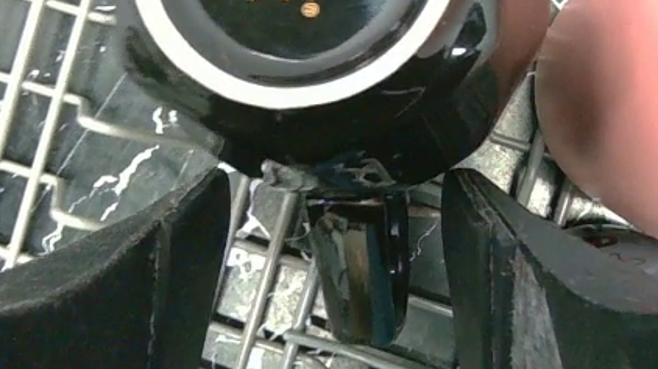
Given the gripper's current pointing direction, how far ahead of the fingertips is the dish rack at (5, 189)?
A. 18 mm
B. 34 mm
B
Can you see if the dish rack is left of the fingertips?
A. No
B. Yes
B
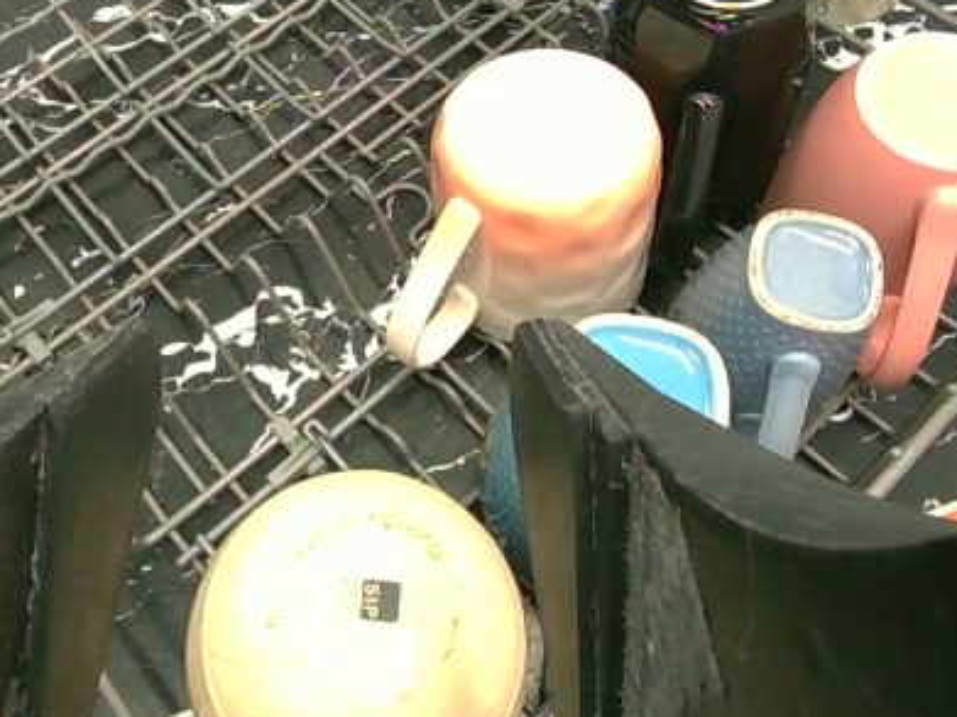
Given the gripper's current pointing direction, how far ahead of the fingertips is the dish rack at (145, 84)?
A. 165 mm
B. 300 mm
B
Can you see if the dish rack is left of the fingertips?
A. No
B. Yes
B
